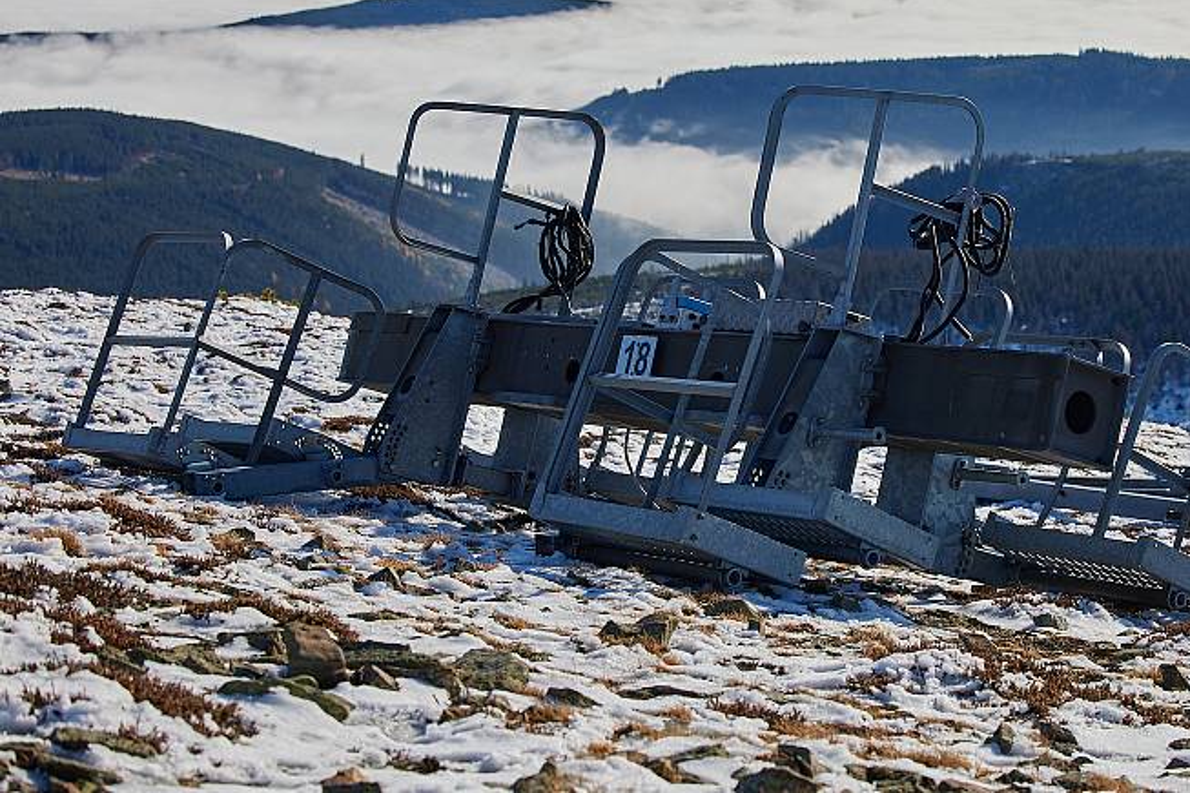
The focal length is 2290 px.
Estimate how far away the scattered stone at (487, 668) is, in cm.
1112.5
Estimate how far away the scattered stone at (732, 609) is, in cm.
1416.4
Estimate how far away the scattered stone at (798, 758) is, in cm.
974.2
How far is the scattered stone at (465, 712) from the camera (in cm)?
1029.7
